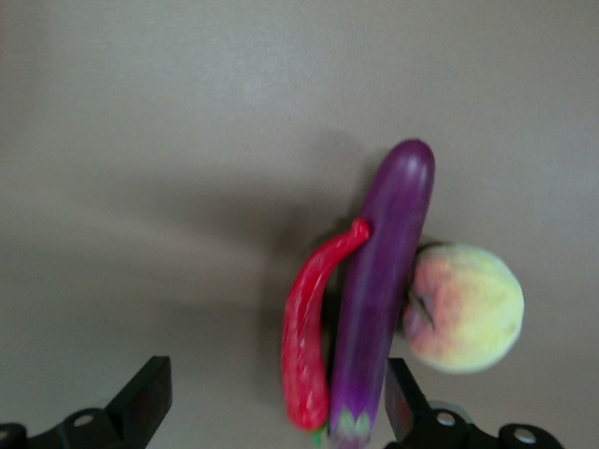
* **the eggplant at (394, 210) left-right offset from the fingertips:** 0.063 m right
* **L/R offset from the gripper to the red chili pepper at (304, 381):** 0.012 m right
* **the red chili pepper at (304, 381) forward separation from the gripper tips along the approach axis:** 0.081 m
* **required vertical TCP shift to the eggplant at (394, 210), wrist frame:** 0.068 m up
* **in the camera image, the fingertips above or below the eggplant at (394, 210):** below
